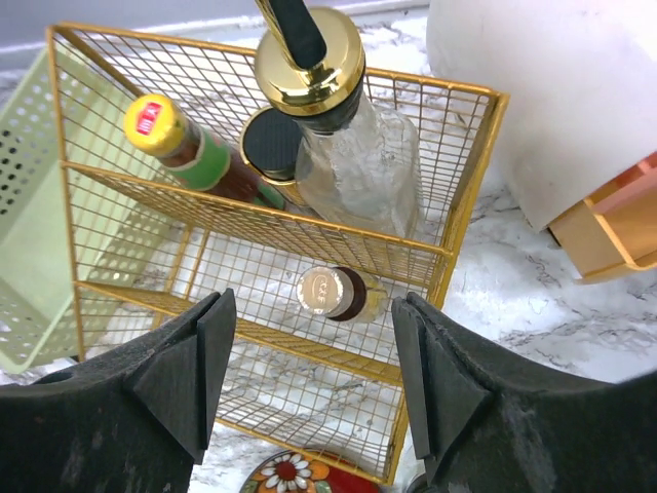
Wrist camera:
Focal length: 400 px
### Estimate how far from the lens point (125,403) is.
0.069 metres.

### Assess if point (8,234) is at a larger distance from the camera than point (522,339). (Y/N)
Y.

### How far back from the lens is point (348,401)?
0.394 metres.

### Depth reading at point (147,278)?
0.459 metres.

### Tell me the distance from the viewpoint to point (134,393).
0.072 metres.

### At what distance from the camera does point (331,288) appear?
0.223 metres.

